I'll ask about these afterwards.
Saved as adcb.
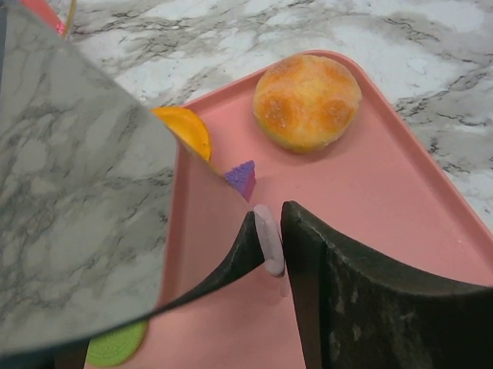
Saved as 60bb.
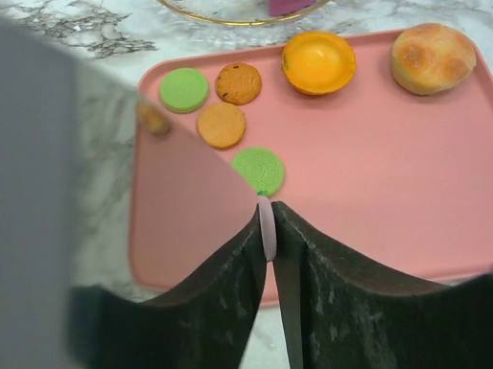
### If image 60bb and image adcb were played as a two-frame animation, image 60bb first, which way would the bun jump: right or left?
Left.

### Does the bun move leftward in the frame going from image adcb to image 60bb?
No.

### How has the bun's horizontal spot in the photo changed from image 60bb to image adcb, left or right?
Left.

